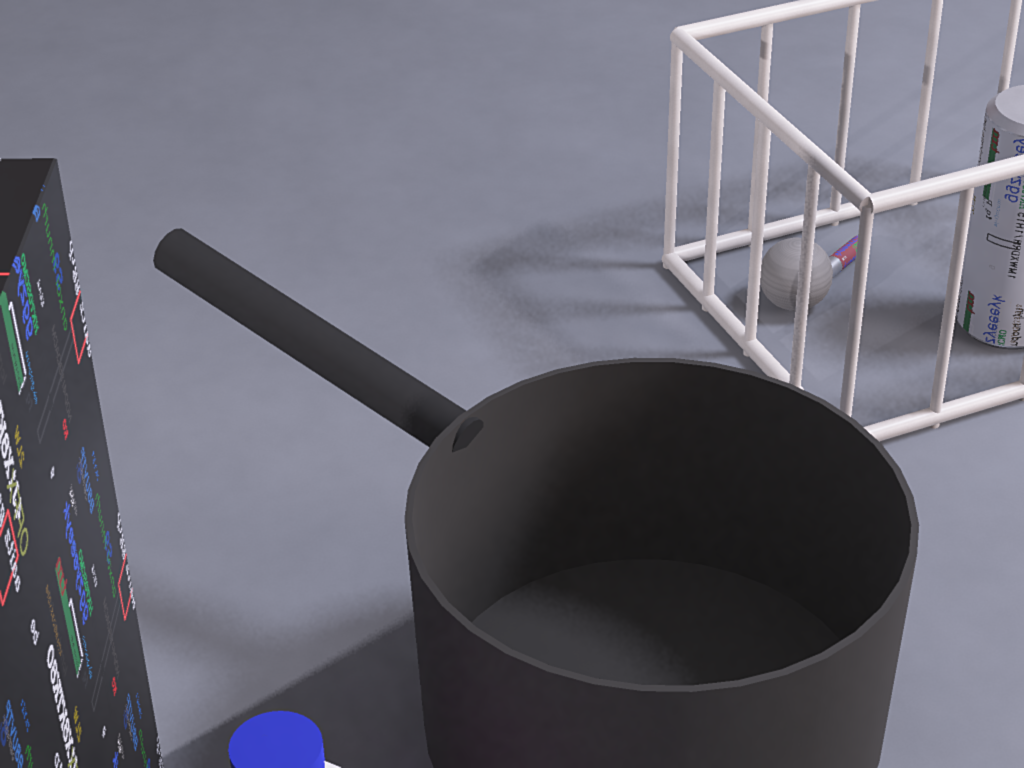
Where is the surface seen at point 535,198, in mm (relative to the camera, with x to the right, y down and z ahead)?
(14, -111, 1177)

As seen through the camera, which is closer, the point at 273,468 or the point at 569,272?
the point at 273,468

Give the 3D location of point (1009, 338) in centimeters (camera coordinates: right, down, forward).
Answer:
(26.2, -2.4, 103.7)

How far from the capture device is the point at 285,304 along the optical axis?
85.4 centimetres

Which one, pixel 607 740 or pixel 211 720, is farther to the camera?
pixel 211 720

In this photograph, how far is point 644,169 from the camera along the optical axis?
1202 mm

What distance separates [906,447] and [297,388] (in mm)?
314

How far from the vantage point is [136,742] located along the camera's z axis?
0.718 metres

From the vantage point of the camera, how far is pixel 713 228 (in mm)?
1047

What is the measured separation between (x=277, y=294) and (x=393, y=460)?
0.149 meters

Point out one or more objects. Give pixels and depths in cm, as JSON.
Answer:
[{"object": "ball", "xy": [786, 273], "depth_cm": 105.3}]

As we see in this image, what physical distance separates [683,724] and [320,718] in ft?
0.657

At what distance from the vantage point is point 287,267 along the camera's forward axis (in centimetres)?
112.0

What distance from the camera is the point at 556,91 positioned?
1284 millimetres

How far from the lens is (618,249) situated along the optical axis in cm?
113.0

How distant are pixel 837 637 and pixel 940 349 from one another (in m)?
0.175

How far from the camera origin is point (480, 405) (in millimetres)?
824

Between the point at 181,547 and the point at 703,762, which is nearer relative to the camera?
the point at 703,762
